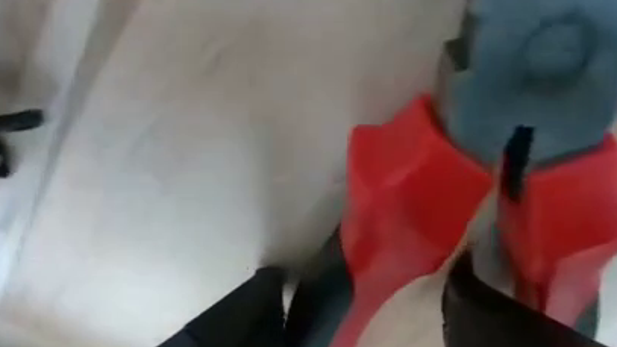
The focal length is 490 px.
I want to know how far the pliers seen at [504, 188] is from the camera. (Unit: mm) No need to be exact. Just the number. 73
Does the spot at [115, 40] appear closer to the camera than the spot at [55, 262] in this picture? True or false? True.
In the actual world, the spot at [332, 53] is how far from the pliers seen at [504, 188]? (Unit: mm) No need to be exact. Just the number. 33
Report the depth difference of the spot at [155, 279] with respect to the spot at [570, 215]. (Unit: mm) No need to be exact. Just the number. 36
